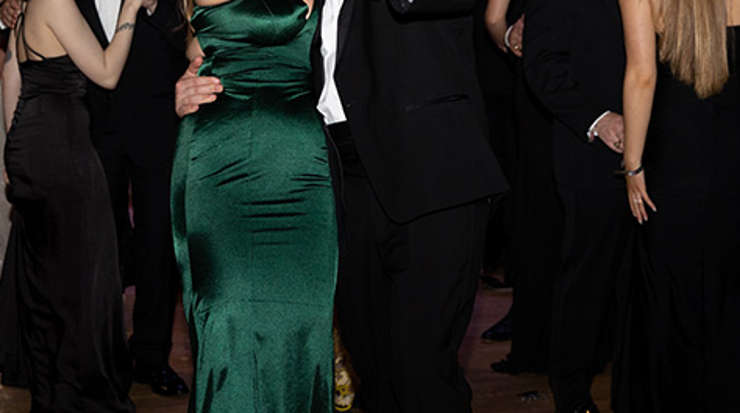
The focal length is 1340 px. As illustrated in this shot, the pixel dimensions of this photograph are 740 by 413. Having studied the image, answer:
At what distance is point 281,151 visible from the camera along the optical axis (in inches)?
113

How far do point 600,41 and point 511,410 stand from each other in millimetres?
1264

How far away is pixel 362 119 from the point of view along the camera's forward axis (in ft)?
9.67

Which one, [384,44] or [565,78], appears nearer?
[384,44]

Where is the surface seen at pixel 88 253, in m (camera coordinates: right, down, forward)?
(-0.92, 0.15, 4.42)

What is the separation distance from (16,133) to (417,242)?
1.93m

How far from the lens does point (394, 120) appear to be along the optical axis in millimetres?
2935

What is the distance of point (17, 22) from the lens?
4467 millimetres

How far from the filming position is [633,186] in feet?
12.5

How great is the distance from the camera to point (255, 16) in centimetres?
280

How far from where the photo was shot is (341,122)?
3.07 metres

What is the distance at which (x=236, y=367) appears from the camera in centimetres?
288

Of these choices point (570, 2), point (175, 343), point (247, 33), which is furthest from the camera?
point (175, 343)

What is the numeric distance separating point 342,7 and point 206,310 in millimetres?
727

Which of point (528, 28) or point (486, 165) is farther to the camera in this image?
point (528, 28)

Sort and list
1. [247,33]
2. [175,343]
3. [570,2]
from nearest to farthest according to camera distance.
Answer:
1. [247,33]
2. [570,2]
3. [175,343]

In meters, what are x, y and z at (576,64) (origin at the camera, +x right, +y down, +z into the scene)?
(0.64, -0.44, 4.12)

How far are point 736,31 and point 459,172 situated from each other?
118 centimetres

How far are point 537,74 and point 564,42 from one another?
13cm

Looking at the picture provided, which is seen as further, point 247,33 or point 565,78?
point 565,78

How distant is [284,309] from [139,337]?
2.02 metres

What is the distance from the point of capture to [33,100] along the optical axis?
14.4 feet

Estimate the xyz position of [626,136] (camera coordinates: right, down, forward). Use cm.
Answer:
(73, -20, 378)
